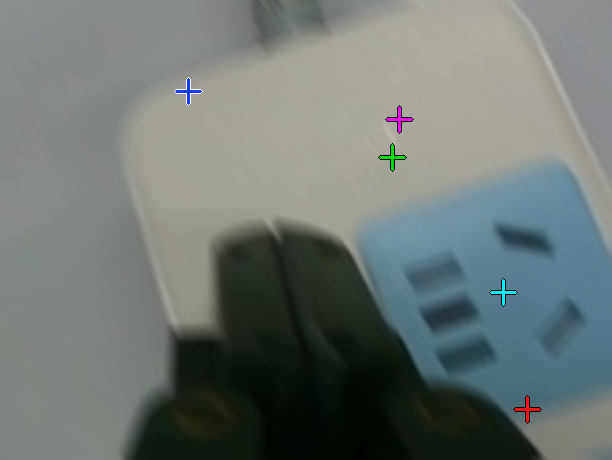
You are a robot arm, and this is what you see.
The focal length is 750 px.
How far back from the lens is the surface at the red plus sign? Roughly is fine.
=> I'd say 11 cm.
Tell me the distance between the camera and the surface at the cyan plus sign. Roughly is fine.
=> The depth is 12 cm.
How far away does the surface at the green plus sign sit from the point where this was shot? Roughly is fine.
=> Approximately 12 cm.
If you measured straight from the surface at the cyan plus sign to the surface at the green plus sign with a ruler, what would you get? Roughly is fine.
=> Roughly 3 cm in a straight line.
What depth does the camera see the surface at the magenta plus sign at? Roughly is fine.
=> I'd estimate 12 cm.
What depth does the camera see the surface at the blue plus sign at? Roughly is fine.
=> Looks like 12 cm.
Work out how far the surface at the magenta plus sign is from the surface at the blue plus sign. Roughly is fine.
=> The distance is about 3 cm.
